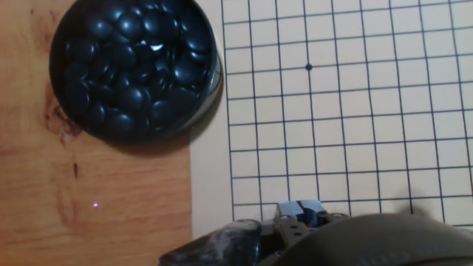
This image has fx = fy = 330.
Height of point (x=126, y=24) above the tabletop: 3.6 cm.
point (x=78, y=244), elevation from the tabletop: 0.0 cm.
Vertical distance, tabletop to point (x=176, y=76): 3.7 cm.
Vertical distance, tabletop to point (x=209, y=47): 4.2 cm.
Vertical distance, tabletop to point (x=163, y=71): 3.6 cm.
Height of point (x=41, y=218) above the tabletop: 0.0 cm.
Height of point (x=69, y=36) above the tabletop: 3.9 cm.
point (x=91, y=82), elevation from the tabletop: 3.8 cm.
